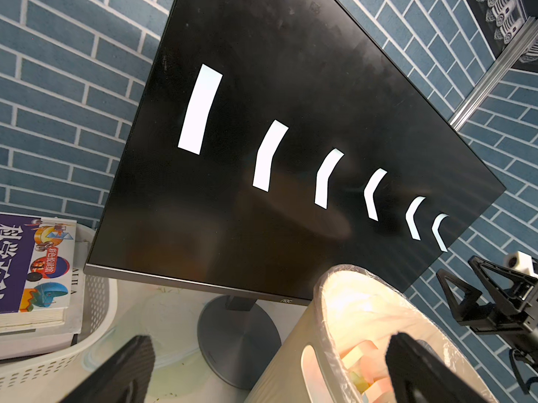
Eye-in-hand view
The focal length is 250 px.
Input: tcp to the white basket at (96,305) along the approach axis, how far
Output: 9.1 in.
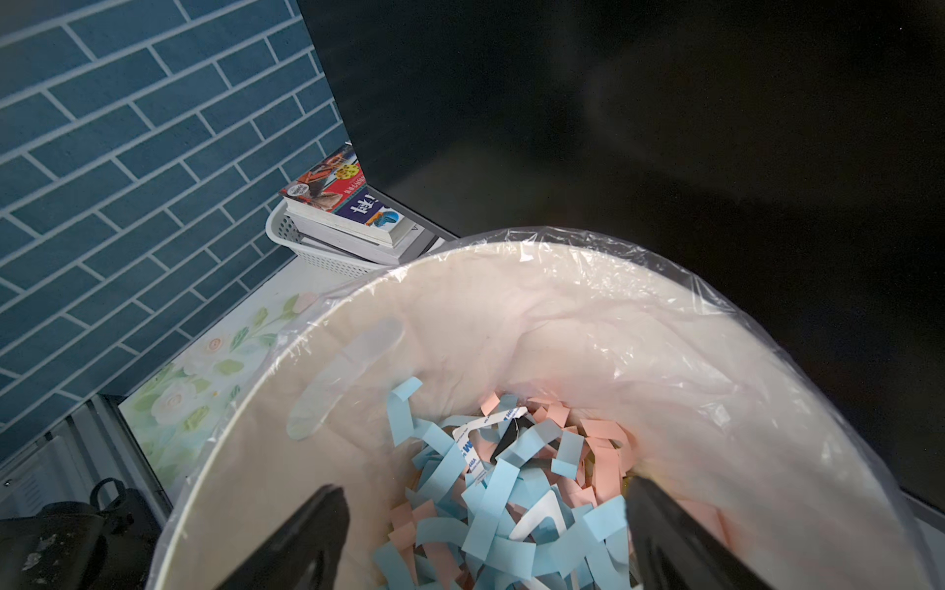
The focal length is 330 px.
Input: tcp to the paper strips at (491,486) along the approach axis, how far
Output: 4.9 in.
